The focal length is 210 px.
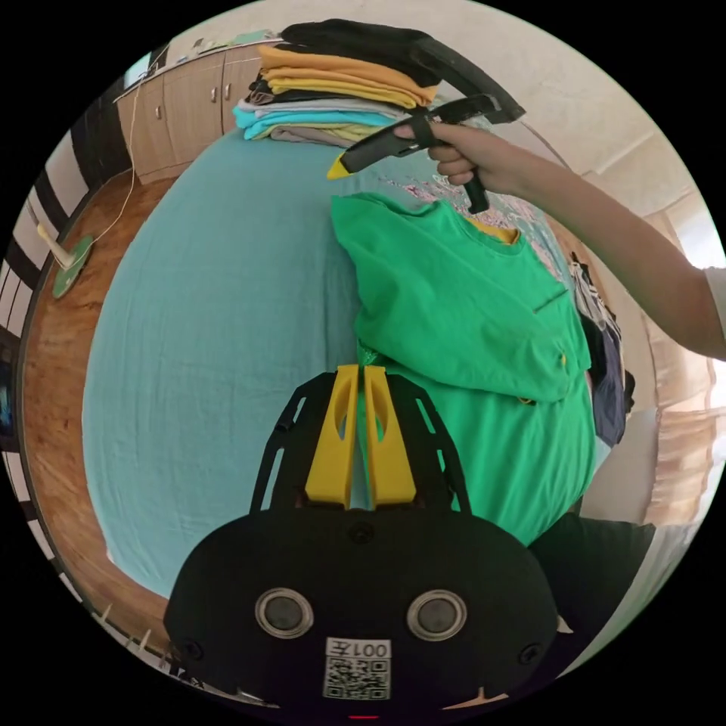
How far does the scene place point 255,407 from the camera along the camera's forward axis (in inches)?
6.34

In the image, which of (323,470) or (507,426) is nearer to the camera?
(323,470)

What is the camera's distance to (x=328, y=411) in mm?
91

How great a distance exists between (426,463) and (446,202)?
0.38m

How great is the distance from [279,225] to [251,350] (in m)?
0.15

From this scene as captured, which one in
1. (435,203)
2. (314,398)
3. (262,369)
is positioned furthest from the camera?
(435,203)

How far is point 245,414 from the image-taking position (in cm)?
15.7

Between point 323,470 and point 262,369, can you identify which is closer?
point 323,470

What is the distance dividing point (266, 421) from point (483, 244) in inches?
16.17

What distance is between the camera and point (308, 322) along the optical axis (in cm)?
19.1

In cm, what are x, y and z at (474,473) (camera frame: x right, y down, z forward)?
(11.8, 11.2, 19.9)

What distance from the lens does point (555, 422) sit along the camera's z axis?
0.830 feet

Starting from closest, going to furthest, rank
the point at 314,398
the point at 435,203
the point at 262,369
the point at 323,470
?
the point at 323,470, the point at 314,398, the point at 262,369, the point at 435,203

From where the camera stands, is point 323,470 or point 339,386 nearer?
point 323,470

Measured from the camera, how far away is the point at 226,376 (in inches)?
6.23

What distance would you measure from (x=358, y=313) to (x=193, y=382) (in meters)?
0.17

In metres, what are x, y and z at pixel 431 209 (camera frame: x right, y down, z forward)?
(0.101, -0.246, 0.263)

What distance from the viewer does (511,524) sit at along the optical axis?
197 millimetres

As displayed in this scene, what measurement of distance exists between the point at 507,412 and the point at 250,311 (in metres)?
0.31

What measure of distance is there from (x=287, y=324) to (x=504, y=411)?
0.26m

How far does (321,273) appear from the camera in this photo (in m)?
0.21

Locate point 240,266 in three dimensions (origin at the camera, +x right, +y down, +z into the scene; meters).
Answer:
(-0.129, -0.106, 0.182)

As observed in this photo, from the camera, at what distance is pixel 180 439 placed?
5.26 inches
